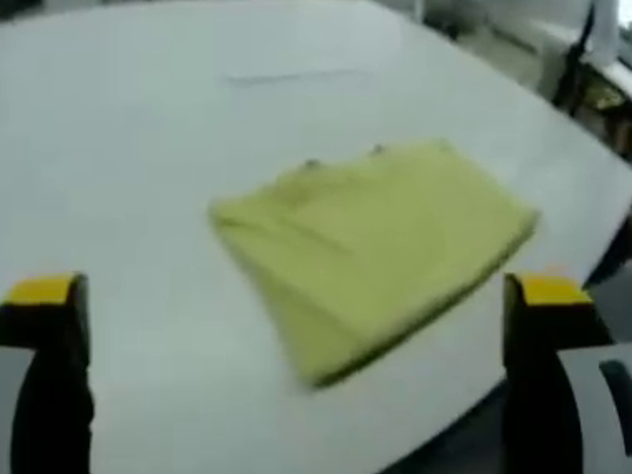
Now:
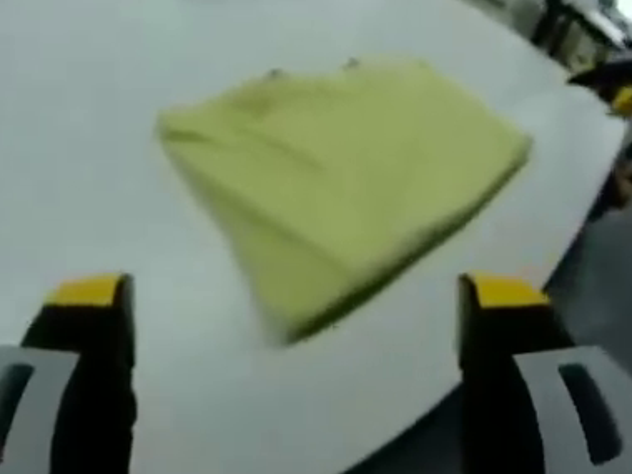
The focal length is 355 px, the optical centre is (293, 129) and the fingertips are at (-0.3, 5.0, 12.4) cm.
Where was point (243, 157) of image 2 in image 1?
[283, 243]
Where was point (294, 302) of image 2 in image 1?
[319, 360]
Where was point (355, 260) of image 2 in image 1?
[371, 327]
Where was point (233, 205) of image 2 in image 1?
[273, 284]
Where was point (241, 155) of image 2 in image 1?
[281, 242]
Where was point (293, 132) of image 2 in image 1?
[325, 221]
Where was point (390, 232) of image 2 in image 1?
[403, 302]
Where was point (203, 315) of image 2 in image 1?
[244, 368]
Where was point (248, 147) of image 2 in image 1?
[286, 236]
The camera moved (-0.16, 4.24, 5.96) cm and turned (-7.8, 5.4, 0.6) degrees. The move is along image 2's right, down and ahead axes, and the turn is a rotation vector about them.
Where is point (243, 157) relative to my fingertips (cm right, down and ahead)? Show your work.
Match in image 1: (283, 243)
Lens distortion: too large to triangulate
Depth by eye ≈ 27.7 cm
Right of the camera = (x − centre x) × depth ÷ focal length = (243 − 293) × 27.7 ÷ 355 = -3.9 cm
Down from the camera = (y − centre y) × depth ÷ focal length = (157 − 129) × 27.7 ÷ 355 = 2.2 cm
From the fingertips = (right, down, depth) − fingertips = (-3.9, 2.2, 27.7) − (-0.3, 5.0, 12.4) = (-3.6, -2.8, 15.3) cm
Between the fingers? no
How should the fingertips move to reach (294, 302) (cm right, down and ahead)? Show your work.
Match in image 1: (319, 360)
Lens distortion: too large to triangulate
Depth by eye ≈ 19.8 cm
Right of the camera ≈ 0.1 cm
Down from the camera ≈ 10.5 cm
From the fingertips = (right, down, depth) − fingertips = (0.1, 10.5, 19.8) − (-0.3, 5.0, 12.4) = (0.4, 5.5, 7.4) cm
Between the fingers? no
